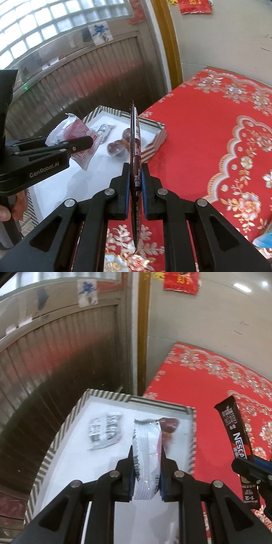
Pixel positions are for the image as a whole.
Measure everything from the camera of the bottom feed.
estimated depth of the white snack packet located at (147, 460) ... 7.7 cm
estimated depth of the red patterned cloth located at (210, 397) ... 29.5 cm
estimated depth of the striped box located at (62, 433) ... 20.0 cm
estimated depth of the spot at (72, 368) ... 30.5 cm
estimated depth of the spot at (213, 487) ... 5.6 cm
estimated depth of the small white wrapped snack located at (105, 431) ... 20.6 cm
